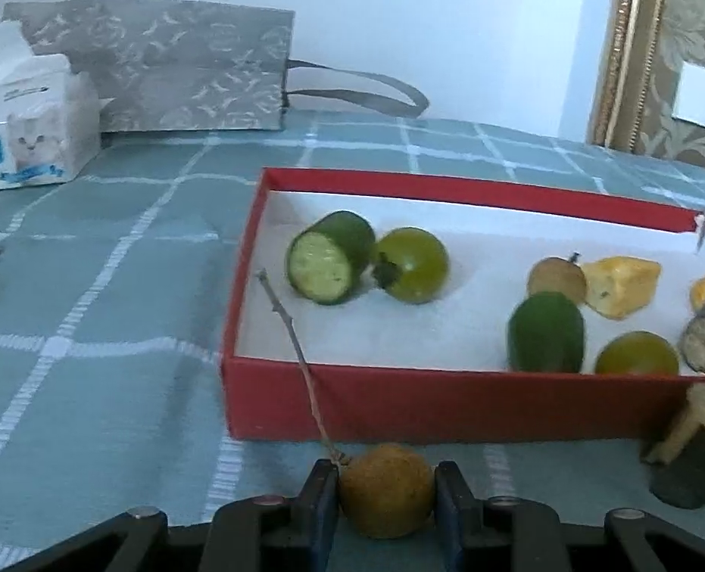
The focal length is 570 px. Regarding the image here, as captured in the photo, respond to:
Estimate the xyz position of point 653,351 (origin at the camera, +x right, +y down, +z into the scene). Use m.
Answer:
(0.114, 0.023, 0.193)

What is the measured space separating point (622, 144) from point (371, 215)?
56.6 cm

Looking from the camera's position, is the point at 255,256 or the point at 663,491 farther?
the point at 255,256

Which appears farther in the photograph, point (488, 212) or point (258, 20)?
point (258, 20)

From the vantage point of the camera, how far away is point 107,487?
0.517 feet

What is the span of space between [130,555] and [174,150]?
43.6 cm

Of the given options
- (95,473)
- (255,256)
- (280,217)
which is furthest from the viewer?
(280,217)

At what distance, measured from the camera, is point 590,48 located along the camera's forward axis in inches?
28.04

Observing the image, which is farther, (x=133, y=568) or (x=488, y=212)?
(x=488, y=212)

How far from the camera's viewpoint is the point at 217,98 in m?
0.49

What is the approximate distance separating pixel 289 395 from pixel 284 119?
0.45 meters

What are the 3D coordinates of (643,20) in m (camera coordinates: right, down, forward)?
(0.390, -0.378, 0.646)

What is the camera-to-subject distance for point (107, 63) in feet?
1.51

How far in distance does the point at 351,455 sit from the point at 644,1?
753 millimetres

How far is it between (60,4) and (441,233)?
16.77 inches

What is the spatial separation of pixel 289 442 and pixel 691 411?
0.14m

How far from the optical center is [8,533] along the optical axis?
0.14 m

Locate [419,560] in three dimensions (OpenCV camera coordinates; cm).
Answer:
(1.8, 7.6, 14.3)

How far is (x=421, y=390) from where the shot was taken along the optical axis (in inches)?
6.75

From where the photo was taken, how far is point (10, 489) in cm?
15.0

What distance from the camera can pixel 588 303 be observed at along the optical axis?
0.926 feet

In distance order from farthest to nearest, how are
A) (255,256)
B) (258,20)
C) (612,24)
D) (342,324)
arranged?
(612,24)
(258,20)
(255,256)
(342,324)

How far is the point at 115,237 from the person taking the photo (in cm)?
31.1
